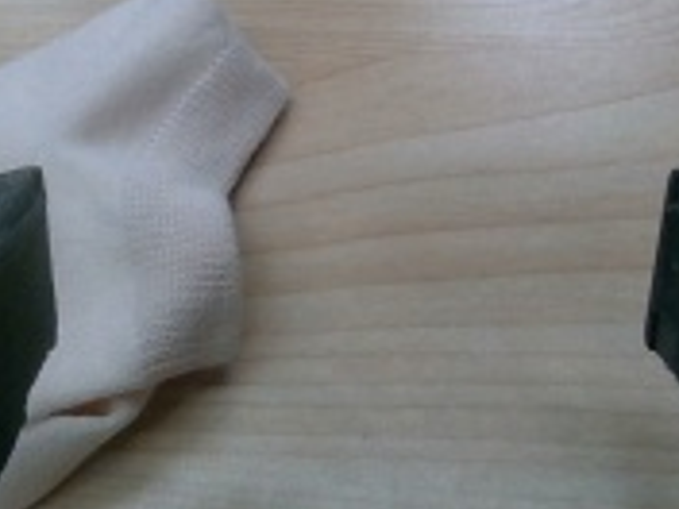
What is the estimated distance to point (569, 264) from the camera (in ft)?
0.450

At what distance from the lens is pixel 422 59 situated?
0.169 meters

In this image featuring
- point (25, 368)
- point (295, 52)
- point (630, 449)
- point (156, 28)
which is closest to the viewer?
point (25, 368)

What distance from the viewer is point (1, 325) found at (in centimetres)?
8.0

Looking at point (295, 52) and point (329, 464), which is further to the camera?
point (295, 52)

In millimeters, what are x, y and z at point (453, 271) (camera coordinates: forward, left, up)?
(140, -18, -3)

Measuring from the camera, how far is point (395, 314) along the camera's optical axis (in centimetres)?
13.7

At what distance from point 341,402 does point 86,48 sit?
8.6 cm

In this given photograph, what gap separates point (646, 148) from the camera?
5.84 inches

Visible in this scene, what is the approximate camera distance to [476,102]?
160 mm

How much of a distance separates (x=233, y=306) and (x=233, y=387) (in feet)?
0.042

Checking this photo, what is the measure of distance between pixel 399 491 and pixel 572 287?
4.2 centimetres

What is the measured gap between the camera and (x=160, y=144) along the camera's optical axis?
5.99 inches

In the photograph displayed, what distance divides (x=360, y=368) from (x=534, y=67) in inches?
2.79

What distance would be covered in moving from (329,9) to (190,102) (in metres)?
0.045

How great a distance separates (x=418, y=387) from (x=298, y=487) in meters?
0.023

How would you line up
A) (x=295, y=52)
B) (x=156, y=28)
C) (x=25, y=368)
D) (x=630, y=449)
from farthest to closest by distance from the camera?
1. (x=295, y=52)
2. (x=156, y=28)
3. (x=630, y=449)
4. (x=25, y=368)

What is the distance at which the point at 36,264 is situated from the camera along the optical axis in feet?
0.291

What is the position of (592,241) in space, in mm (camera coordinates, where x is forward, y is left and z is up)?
(139, -41, 3)

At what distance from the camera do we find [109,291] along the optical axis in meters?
0.137

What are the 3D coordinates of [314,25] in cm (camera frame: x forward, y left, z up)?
(18.1, 0.6, 5.1)

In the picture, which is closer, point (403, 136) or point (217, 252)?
point (217, 252)

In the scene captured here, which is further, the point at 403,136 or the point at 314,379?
the point at 403,136
